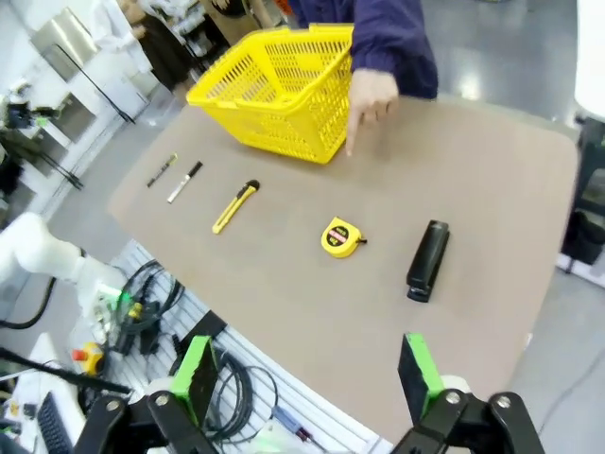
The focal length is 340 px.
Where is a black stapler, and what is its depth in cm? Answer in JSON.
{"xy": [427, 260], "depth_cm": 44.7}
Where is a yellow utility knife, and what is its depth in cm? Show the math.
Position in the image: (234, 204)
Opposite edges: (213, 230), (256, 181)
Size in the image = √((256 - 213)² + (230 - 181)²) = 65 px
Real size ≈ 14.2 cm
Depth = focal length × real size / size in the image = 340 × 14.2 / 65 = 74.3 cm
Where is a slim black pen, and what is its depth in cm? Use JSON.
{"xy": [162, 170], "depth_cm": 96.0}
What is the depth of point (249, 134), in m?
0.734
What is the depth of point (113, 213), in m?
0.971
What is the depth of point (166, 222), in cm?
81.3
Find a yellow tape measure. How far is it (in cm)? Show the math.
Position in the image: (339, 237)
Opposite edges: (325, 229), (356, 249)
Size in the image = √((356 - 325)² + (249 - 229)²) = 37 px
Real size ≈ 6.3 cm
Depth = focal length × real size / size in the image = 340 × 6.3 / 37 = 57.9 cm
